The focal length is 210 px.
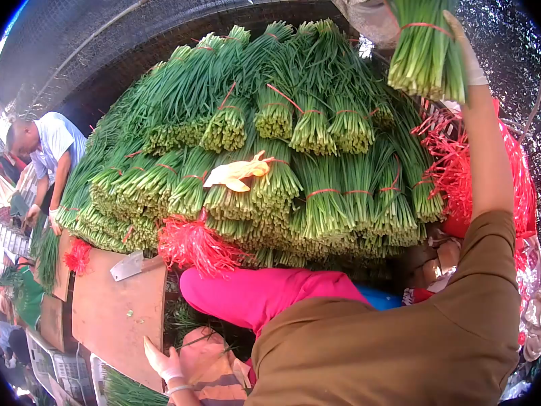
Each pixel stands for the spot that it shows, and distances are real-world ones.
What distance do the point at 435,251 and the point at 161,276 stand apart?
0.85m

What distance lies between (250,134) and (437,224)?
0.61m

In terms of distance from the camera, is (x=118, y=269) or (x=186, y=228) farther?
(x=118, y=269)

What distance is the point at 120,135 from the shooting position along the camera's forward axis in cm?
70.8

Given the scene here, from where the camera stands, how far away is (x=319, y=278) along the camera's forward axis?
1.575 feet

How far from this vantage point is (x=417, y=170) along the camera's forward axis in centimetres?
43.2

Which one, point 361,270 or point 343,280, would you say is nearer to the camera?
point 343,280

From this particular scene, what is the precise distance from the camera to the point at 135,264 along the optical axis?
1.864ft

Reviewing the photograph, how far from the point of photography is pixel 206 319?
74.9 cm

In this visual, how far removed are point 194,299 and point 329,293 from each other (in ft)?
1.09

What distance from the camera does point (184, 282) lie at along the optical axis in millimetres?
480

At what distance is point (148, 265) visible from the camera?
553mm

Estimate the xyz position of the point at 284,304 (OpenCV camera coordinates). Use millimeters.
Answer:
(31, 237, 445)

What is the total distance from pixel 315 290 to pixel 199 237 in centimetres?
29.9

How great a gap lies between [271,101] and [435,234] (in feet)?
2.04

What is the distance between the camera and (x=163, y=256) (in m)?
0.54

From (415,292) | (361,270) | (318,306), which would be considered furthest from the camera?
(361,270)

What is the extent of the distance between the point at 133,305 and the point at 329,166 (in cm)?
72.6

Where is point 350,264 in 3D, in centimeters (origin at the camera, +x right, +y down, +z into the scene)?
(30.9, 23.8, 74.0)

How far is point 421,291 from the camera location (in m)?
0.43

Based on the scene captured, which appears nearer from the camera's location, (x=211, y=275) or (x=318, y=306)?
(x=318, y=306)

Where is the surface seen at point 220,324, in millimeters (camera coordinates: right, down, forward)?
(-198, 480, 702)

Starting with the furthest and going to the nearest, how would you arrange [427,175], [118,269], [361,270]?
[361,270] > [118,269] > [427,175]
